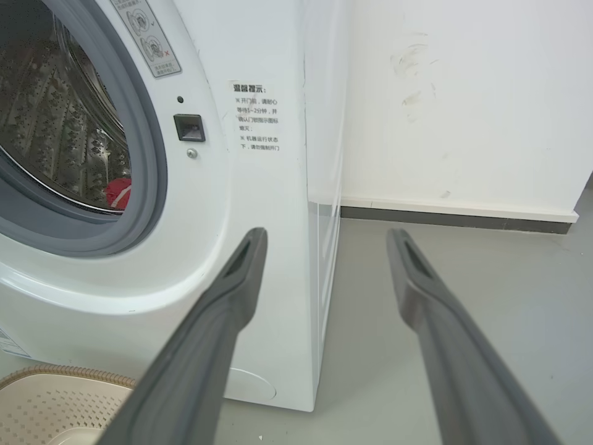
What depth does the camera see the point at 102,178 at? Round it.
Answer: 65 cm
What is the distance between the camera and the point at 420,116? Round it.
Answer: 75 cm
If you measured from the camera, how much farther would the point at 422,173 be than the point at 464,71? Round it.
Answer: 16 cm
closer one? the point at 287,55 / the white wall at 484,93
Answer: the point at 287,55
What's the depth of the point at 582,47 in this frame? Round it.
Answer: 58 cm
